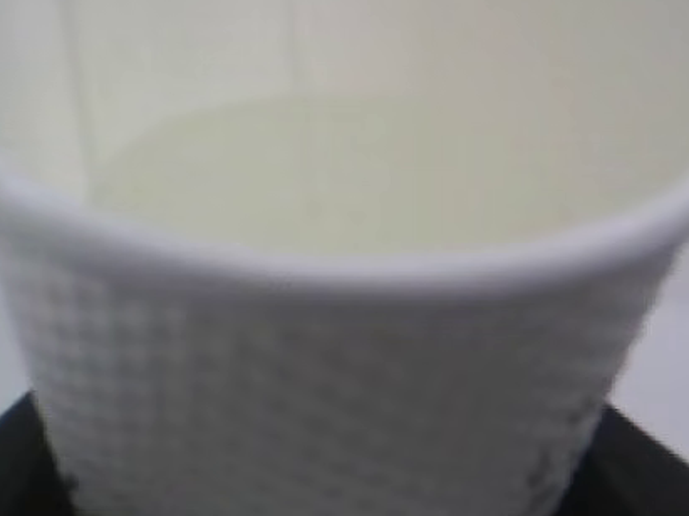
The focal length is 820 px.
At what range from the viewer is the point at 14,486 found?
0.082m

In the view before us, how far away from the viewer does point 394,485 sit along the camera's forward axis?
7.1cm

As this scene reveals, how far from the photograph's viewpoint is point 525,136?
0.117 m

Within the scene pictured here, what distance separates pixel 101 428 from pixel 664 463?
57 mm

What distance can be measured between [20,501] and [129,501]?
0.012 meters

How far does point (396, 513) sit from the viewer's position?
7.4 centimetres

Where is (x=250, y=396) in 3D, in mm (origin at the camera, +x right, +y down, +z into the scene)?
(-7, 10, 61)

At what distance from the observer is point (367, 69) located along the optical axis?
0.126 metres

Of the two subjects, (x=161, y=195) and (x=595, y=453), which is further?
(x=161, y=195)

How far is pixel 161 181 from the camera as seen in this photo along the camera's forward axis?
0.124m

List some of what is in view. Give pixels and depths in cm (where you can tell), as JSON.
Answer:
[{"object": "paper cup", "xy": [327, 436], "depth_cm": 6.5}, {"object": "water", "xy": [378, 173]}]

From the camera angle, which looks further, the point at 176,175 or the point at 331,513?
the point at 176,175

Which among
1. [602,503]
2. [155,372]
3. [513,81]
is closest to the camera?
[155,372]

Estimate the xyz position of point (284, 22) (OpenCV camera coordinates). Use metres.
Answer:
(-0.009, -0.036, 0.122)

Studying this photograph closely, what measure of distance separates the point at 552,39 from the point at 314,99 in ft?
0.125

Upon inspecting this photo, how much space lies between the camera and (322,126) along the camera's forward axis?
0.131m

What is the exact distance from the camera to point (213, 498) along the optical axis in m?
0.073
